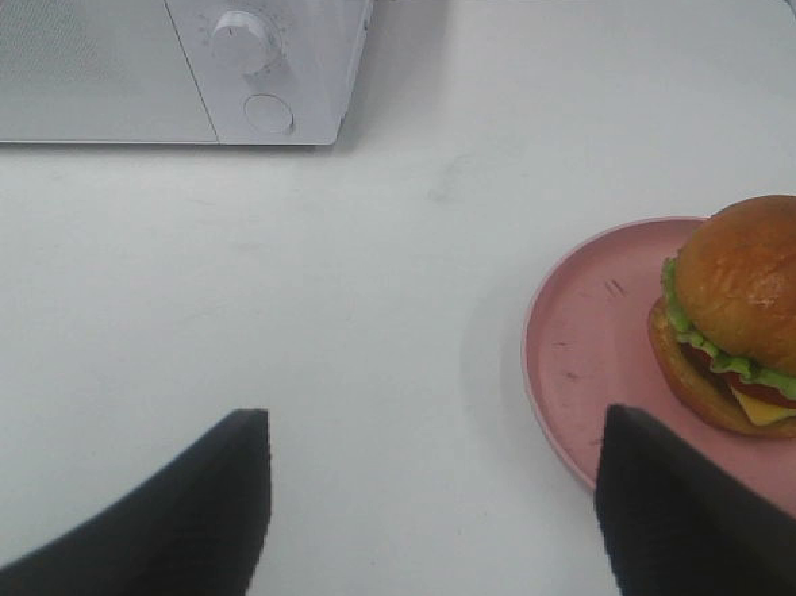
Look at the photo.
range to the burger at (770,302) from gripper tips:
0.24 m.
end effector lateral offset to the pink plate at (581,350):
Right 0.09 m.
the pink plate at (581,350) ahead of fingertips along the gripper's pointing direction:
0.26 m.
